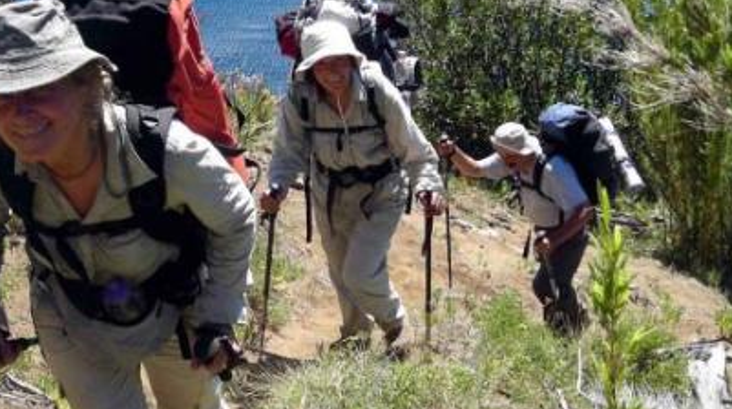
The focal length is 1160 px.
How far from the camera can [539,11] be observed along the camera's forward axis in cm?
1468

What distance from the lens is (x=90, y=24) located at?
13.1ft

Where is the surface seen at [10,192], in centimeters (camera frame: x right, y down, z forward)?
(-99, -3, 320)

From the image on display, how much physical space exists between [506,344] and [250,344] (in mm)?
1364

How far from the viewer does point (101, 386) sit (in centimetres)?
348

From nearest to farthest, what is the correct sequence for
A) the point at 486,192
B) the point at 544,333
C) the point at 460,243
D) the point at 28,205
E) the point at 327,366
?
1. the point at 28,205
2. the point at 327,366
3. the point at 544,333
4. the point at 460,243
5. the point at 486,192

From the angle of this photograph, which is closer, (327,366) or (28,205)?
(28,205)

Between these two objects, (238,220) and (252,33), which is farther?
(252,33)

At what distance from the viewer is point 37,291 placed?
3.52 metres

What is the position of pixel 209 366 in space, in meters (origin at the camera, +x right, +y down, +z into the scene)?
(-0.45, 0.46, 3.30)

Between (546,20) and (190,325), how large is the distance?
39.7ft

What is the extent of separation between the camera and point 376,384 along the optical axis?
17.4 feet

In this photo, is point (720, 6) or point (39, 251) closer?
point (720, 6)

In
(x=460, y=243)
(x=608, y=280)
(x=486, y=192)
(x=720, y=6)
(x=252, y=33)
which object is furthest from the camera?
(x=252, y=33)

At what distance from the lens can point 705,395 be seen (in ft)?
19.5

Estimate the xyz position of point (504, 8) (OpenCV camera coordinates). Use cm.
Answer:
(175, -248, 1475)

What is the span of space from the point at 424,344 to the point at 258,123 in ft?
13.1

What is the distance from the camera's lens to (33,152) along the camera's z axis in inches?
116

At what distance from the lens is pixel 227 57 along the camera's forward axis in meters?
12.4

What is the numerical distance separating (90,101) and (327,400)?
245 centimetres

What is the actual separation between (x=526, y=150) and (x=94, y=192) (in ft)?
12.6

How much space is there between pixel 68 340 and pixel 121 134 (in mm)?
721

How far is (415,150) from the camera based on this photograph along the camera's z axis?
571 cm
